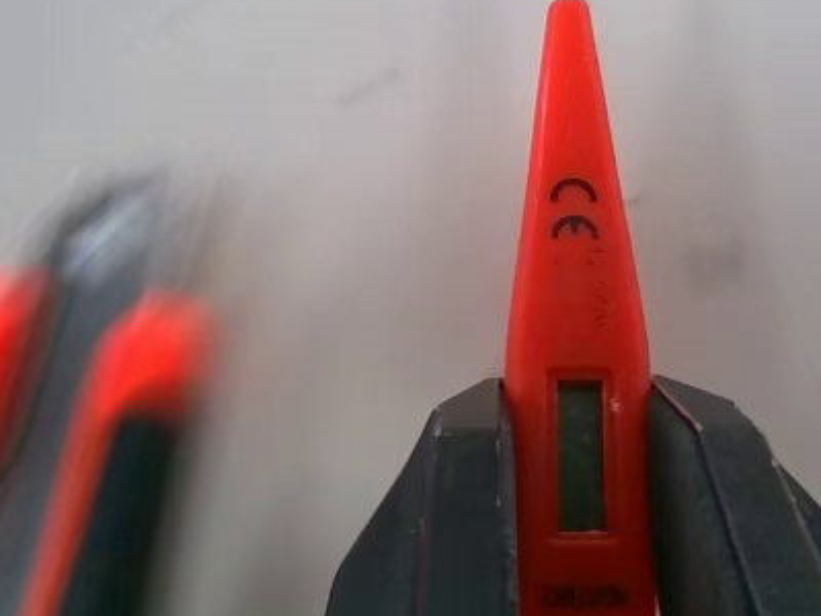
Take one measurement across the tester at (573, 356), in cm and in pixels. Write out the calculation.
Actual size ~ 1.5 cm
Opposite edges: (505, 358), (646, 354)
Size in the image = sqrt((646 - 505)**2 + (358 - 354)**2) = 141 px
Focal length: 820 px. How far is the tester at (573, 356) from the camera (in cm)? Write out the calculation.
Distance from the camera = focal length * actual size / size in the image = 820 * 1.5 / 141 = 8.7 cm
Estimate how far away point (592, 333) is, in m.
0.09
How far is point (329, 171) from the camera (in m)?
0.12
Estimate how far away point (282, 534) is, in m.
0.10
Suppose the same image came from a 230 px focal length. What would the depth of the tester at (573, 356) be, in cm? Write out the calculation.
Distance from the camera = focal length * actual size / size in the image = 230 * 1.5 / 141 = 2.4 cm
